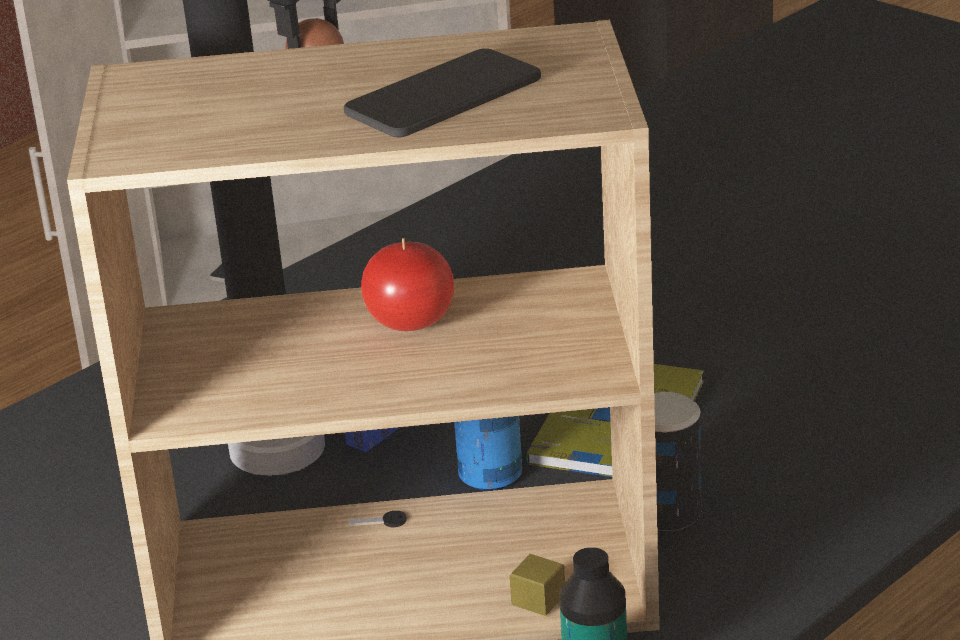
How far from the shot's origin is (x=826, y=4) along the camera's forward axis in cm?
309.3

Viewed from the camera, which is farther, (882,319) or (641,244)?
(882,319)

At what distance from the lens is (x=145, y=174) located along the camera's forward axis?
158.9 cm

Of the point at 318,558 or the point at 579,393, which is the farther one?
the point at 318,558

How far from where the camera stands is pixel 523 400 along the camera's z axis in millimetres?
1725

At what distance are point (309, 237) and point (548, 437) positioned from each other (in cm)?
185.1

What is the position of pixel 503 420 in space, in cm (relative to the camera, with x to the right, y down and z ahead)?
(2.3, 9.8, 201.3)

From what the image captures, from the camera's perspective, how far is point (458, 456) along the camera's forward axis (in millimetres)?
2055

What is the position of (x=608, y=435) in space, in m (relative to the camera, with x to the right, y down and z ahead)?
(0.131, 0.118, 2.103)

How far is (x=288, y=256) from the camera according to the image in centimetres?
383.4

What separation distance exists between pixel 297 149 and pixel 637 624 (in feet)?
1.802

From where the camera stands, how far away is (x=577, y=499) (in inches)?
79.29

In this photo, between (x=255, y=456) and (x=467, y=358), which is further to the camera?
(x=255, y=456)

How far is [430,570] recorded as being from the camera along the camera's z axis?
6.333 feet

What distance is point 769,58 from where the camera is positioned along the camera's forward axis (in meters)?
2.934

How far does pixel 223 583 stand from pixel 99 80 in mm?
492

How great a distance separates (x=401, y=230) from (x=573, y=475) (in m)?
0.580
